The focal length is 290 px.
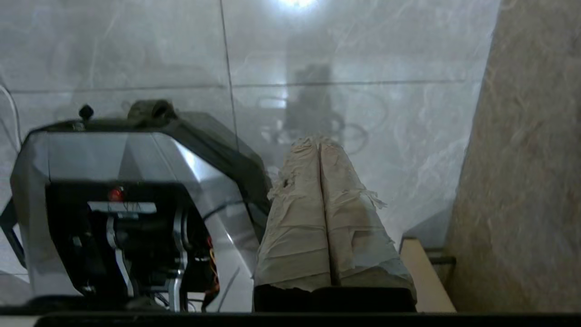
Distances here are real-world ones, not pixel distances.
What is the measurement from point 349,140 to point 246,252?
0.379m

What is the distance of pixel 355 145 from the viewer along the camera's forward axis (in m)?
0.759

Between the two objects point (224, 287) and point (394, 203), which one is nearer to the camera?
point (224, 287)

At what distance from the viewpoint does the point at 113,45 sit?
2.210 feet

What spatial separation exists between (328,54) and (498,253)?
22.46 inches

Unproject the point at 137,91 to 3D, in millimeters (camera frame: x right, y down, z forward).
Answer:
(-381, -181, 717)

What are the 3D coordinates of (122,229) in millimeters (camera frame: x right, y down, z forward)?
(-348, 132, 599)

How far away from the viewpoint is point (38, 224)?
573mm

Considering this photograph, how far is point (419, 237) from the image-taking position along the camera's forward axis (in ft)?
2.851

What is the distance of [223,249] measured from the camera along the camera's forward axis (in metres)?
0.570

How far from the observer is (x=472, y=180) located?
2.436 ft

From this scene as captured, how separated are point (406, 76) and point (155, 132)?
553 millimetres

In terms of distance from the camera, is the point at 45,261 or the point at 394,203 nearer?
the point at 45,261

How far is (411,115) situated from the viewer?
719 mm

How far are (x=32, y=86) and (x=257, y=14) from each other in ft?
1.945

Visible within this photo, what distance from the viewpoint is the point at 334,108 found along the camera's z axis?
2.358ft

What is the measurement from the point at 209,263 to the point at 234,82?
421 mm

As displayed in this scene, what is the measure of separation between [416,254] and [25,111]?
1.106 metres

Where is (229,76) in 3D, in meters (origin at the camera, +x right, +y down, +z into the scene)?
(-0.148, -0.211, 0.695)

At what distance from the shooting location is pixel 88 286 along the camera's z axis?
64.9cm
